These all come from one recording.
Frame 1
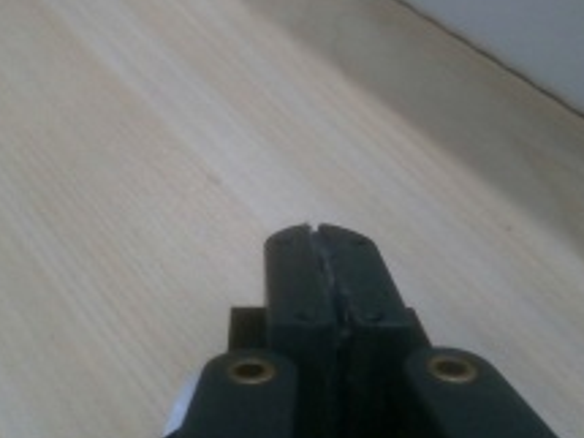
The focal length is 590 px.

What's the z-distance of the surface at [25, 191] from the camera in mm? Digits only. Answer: 165
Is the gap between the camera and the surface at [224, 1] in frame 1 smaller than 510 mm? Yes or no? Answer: yes
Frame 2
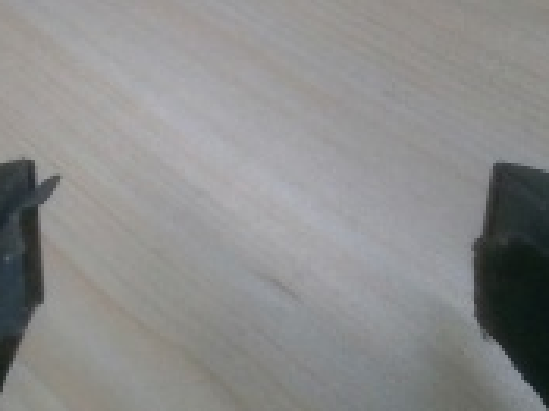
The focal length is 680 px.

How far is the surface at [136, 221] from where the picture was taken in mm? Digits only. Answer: 142
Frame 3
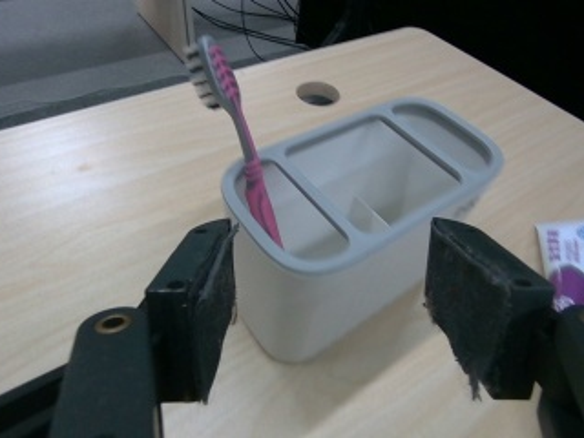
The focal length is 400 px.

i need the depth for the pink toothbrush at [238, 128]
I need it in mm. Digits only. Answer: 183
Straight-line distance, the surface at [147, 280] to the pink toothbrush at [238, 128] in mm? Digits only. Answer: 146
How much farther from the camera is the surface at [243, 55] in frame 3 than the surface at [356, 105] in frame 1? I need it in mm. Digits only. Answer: 1514
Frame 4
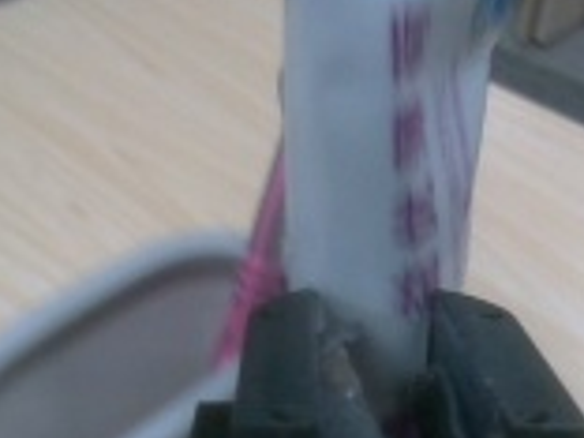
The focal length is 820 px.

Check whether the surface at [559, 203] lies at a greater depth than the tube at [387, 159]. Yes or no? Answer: yes
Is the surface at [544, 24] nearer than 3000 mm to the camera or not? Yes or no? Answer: yes
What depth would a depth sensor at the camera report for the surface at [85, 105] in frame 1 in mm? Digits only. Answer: 181
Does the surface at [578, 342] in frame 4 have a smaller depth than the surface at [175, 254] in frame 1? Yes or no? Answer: no
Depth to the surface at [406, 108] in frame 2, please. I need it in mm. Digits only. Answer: 150
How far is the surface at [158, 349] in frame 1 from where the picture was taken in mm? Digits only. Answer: 141
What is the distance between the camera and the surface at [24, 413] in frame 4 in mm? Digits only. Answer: 142
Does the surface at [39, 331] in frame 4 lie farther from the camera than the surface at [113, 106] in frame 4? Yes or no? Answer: no
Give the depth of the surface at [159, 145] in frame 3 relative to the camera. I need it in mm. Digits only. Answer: 368
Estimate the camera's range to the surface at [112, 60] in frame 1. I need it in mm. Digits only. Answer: 190
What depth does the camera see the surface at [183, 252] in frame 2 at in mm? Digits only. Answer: 139
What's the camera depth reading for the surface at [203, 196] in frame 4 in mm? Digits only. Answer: 350
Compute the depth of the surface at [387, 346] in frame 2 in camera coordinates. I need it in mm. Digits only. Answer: 129
